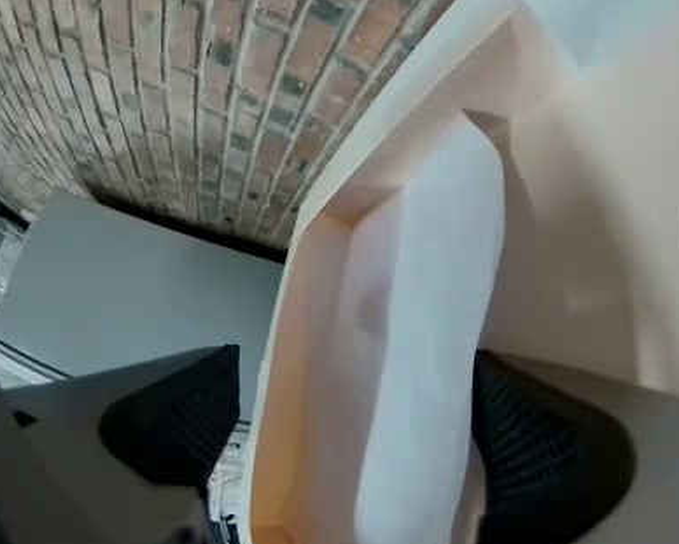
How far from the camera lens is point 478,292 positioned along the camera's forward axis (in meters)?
0.10

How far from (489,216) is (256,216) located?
70.1cm

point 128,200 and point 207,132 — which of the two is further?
point 128,200

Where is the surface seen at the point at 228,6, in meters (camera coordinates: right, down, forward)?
(-0.142, -0.311, 0.212)

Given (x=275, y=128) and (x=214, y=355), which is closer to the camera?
(x=214, y=355)

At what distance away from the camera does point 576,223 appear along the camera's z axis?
7.4 cm

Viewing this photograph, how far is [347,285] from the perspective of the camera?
22.0cm

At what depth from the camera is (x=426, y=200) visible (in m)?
0.15

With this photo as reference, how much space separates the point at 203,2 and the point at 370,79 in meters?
0.24

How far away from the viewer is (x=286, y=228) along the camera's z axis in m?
0.78

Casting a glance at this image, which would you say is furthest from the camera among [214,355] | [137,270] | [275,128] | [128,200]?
[128,200]

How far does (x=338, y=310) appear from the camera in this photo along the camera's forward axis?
0.22 metres

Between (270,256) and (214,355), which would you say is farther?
(270,256)

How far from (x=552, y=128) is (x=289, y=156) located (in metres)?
0.46

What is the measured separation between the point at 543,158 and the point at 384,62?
0.938 ft

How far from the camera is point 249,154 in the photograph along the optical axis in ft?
1.59

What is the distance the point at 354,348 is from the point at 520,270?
129 mm

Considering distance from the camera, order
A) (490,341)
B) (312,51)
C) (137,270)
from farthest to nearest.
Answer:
1. (137,270)
2. (312,51)
3. (490,341)

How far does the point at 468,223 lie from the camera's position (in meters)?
0.12

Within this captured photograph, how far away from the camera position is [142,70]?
0.986 ft

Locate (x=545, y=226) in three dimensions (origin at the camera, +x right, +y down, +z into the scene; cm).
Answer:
(8.0, -1.5, 8.6)

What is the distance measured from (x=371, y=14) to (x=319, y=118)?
0.18 m

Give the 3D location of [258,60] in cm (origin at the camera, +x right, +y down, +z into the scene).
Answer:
(-11.7, -28.3, 28.6)
